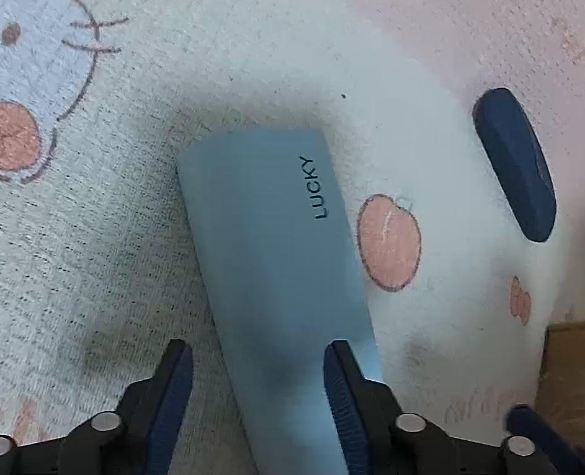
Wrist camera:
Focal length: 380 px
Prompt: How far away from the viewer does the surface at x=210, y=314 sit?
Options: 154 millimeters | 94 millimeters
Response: 154 millimeters

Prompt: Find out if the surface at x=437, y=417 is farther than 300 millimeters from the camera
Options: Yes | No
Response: No

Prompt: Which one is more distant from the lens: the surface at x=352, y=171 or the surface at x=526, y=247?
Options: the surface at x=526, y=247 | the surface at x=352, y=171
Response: the surface at x=526, y=247

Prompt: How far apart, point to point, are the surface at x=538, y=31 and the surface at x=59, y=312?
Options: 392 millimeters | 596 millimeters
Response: 392 millimeters

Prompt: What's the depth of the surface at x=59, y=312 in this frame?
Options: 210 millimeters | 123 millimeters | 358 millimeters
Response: 123 millimeters

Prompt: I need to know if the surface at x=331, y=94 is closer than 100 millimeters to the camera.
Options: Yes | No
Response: No

